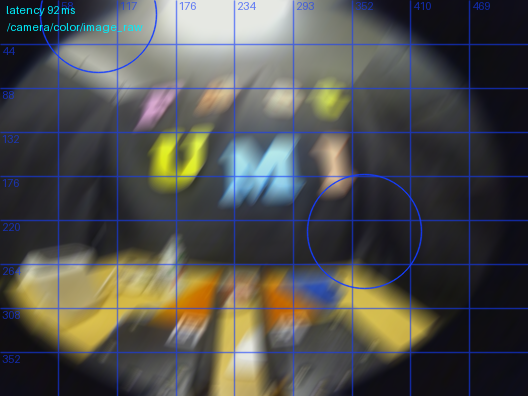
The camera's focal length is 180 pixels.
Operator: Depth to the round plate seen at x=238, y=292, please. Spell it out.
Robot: Twenty inches
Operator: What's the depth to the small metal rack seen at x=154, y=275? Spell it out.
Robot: Twenty inches
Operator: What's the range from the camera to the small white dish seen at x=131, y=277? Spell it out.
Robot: Twenty inches
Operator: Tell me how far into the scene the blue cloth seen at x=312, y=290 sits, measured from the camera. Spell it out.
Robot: Seventeen inches
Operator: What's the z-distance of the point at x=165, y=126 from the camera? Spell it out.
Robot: Thirty-seven inches
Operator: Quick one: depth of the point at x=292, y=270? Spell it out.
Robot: Thirty-two inches
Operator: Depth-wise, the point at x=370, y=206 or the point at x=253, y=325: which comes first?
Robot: The point at x=253, y=325
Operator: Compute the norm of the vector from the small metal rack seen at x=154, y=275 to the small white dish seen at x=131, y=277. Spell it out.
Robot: Five inches
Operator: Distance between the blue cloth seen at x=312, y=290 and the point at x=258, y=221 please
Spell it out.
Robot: Nineteen inches
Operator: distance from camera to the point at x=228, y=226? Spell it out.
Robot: Thirty-three inches
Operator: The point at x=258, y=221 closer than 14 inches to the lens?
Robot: No
